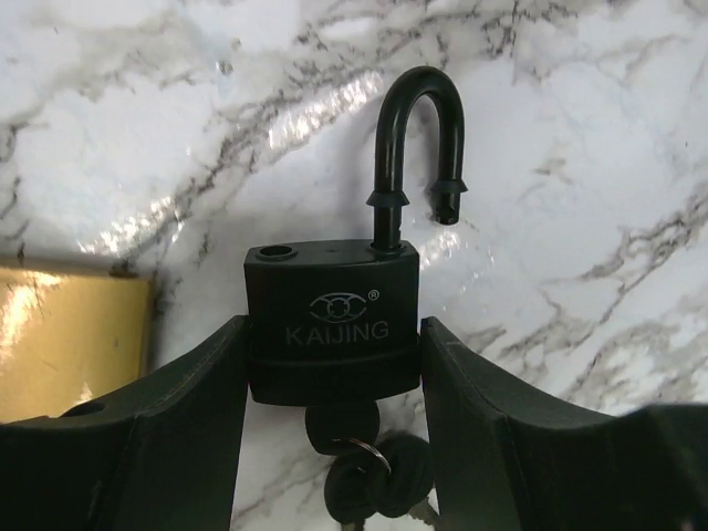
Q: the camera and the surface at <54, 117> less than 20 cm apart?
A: yes
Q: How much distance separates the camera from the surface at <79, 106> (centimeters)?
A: 13.2 cm
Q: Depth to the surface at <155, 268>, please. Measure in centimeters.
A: 14.5 cm
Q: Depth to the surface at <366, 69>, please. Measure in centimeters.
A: 14.8 cm
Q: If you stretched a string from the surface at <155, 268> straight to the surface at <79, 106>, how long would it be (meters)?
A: 0.054 m
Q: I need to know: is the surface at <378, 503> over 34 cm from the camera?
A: no
